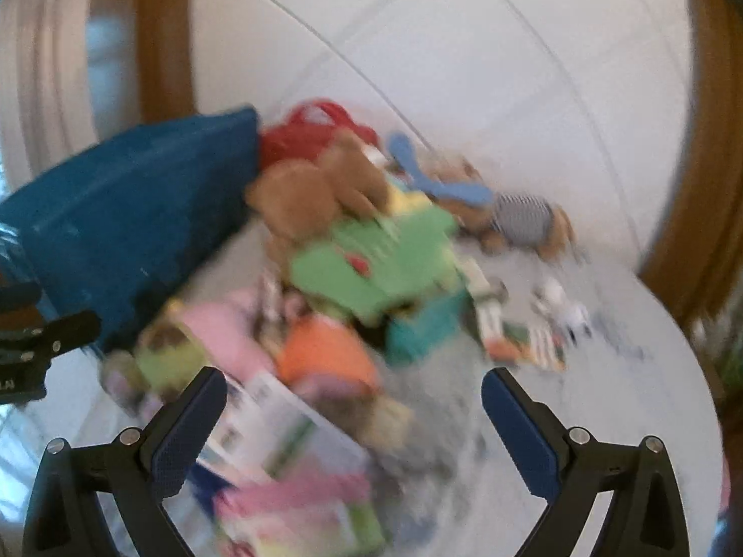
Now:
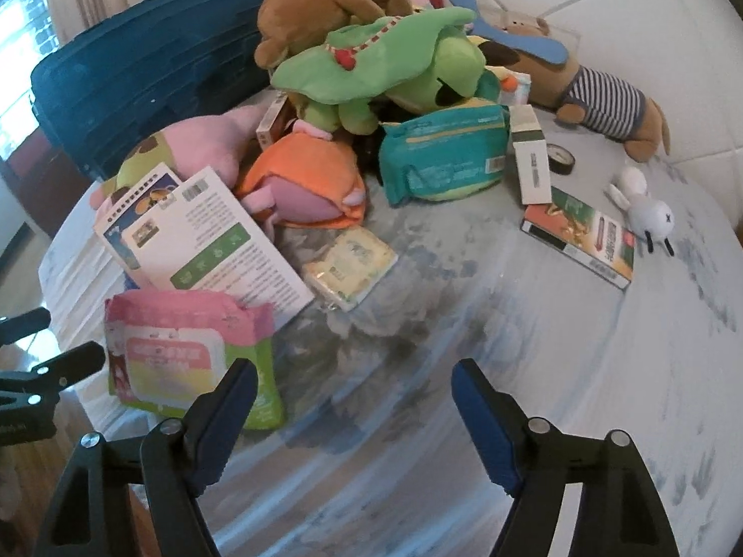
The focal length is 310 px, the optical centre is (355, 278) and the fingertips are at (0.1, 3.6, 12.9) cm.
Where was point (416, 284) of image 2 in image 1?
[432, 425]
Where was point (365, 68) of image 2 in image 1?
[383, 279]
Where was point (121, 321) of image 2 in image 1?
[245, 515]
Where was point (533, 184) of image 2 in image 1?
[489, 329]
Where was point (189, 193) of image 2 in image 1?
[258, 398]
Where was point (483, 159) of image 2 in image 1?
[451, 317]
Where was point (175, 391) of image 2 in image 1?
[310, 550]
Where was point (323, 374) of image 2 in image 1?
[396, 502]
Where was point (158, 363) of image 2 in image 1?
[291, 536]
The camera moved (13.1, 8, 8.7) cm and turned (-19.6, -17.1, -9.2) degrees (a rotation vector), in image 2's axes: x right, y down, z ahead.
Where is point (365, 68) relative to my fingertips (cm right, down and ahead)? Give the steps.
Match in image 1: (383, 279)
Lens distortion: large, but it mostly cancels out here
Without the rotation = (383, 279) rotated by (19.6, 17.1, 9.2) degrees = (496, 178)
Shift in x = 496 − 365 = 131 px
Pixels from centre = 496 − 355 = 141 px
Depth = (focal length × move right − pixels from centre × move ahead) ÷ shift = (310 × 13.1 − 141 × 8.7) ÷ 131 = (4061 − 1226.7) ÷ 131 = 2834.3 ÷ 131 = 21.6 cm
Right of the camera ≈ 0.8 cm
Down from the camera ≈ -17.6 cm
Offset = (right, down, depth) − fingertips = (0.8, -17.6, 21.6) − (0.1, 3.6, 12.9) = (0.7, -21.2, 8.7) cm
If I closed now, would that point be between the fingertips? no
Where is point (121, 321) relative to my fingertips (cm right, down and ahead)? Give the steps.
Match in image 1: (245, 515)
Lens distortion: too large to triangulate
Depth by eye ≈ 18.9 cm
Right of the camera ≈ -18.2 cm
Down from the camera ≈ 3.3 cm
Offset = (right, down, depth) − fingertips = (-18.2, 3.3, 18.9) − (0.1, 3.6, 12.9) = (-18.3, -0.3, 6.0) cm
If I closed now, would that point be between the fingertips? no
